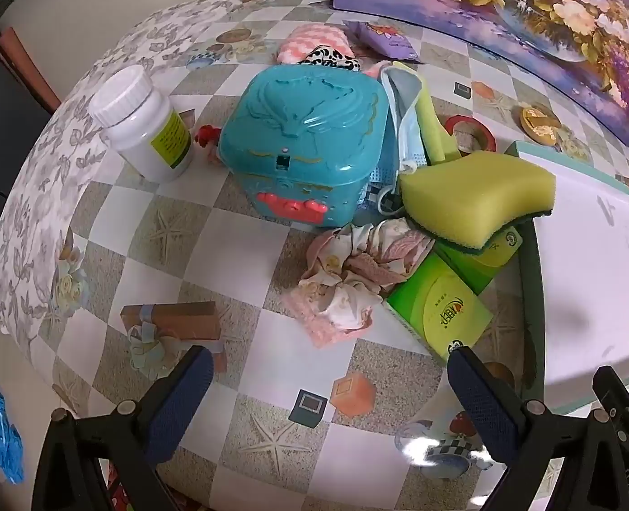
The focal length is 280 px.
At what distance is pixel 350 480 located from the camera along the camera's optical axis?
0.145m

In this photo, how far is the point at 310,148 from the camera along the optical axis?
11.8cm

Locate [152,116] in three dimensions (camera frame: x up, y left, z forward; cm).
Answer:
(10.0, 11.6, 15.4)

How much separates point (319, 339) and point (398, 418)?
78 mm

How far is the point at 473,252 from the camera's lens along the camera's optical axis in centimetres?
13.0

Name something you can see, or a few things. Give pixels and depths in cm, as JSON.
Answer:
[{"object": "teal box", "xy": [303, 139], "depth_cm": 11.9}]

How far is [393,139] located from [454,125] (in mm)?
105

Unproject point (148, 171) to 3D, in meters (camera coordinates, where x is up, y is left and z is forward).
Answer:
(0.071, 0.137, 0.192)

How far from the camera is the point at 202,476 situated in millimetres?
148

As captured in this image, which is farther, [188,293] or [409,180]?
[188,293]

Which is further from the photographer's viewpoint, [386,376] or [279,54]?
[279,54]

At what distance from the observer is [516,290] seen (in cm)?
17.5

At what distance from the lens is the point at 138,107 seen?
0.141m

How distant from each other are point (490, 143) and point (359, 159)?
0.548 ft

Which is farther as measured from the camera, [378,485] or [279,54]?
[279,54]

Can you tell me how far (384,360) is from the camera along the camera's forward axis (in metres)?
0.170

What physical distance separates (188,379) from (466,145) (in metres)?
0.266

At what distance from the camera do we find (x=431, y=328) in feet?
0.498
